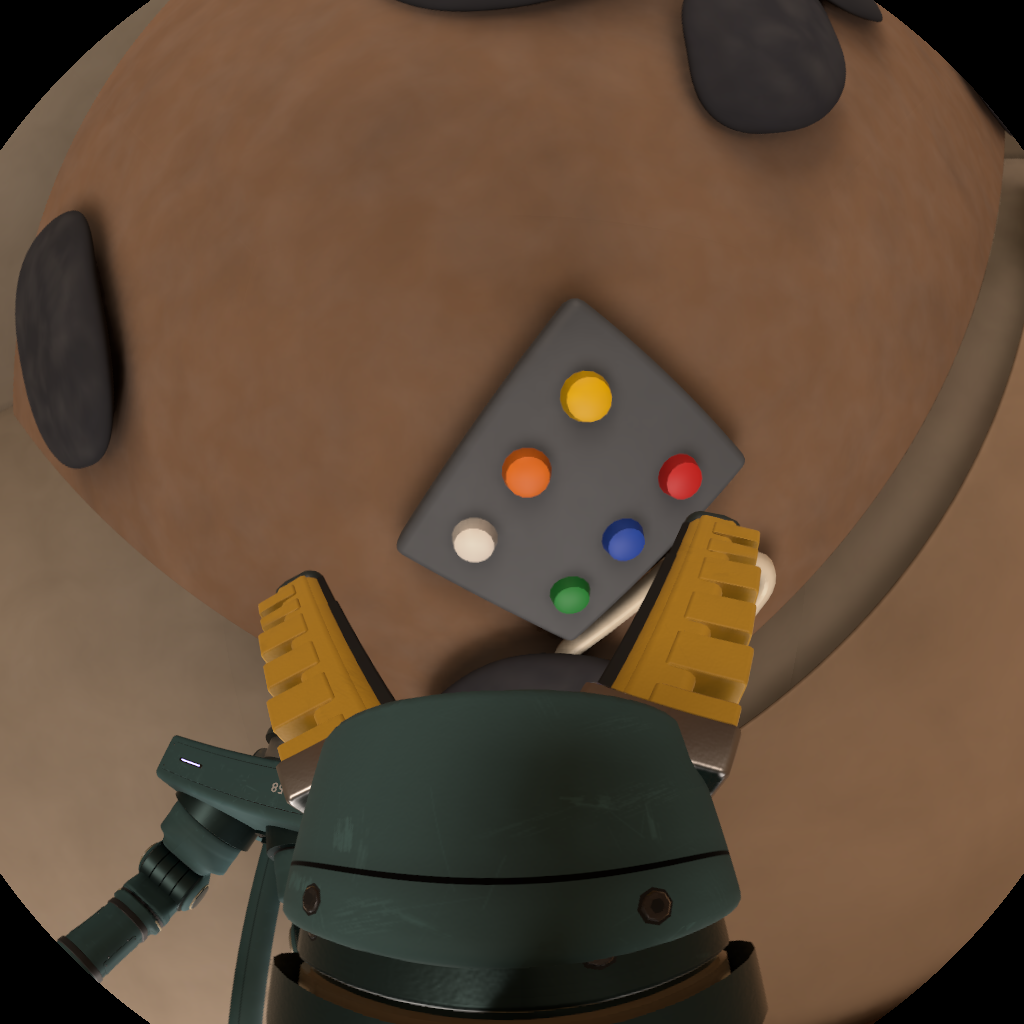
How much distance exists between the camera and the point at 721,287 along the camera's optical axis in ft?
0.696

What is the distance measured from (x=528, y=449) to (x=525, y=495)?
30 millimetres

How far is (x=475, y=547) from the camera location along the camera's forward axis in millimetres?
258

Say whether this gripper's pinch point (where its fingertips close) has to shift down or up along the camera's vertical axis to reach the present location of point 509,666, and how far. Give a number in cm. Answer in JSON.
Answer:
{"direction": "down", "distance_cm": 11.8}

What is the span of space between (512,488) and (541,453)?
0.095 ft

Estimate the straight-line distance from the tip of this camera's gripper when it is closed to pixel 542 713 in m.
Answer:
0.077

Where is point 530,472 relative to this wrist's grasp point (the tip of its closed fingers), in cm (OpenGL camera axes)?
(1.4, 4.7, -11.8)

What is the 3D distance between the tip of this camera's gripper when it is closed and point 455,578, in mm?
176

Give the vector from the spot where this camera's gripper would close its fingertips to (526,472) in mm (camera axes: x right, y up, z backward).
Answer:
(12, 47, -118)

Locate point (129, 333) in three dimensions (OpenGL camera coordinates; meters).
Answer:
(-0.358, 0.167, -0.192)

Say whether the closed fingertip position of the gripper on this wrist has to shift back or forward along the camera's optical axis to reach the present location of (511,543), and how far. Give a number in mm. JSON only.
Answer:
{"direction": "forward", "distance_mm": 156}

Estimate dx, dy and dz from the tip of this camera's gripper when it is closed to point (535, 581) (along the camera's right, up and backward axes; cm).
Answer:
(2.1, -3.1, -17.2)

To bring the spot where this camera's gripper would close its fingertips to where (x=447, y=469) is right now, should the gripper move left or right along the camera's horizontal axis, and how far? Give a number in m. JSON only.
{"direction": "left", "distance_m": 0.040}

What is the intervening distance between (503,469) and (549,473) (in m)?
0.030

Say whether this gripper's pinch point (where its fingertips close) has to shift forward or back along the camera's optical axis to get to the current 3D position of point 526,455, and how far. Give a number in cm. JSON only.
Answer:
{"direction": "forward", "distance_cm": 11.6}

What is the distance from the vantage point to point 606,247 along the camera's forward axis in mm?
203

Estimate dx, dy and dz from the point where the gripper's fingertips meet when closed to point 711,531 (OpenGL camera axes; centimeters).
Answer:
(5.7, 1.8, 2.3)

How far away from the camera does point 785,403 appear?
25.2 cm

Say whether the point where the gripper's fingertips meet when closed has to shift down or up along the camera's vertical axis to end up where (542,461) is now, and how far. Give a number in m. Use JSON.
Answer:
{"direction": "up", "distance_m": 0.054}

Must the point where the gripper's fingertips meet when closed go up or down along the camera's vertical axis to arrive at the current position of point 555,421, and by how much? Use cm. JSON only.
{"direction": "up", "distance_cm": 8.0}
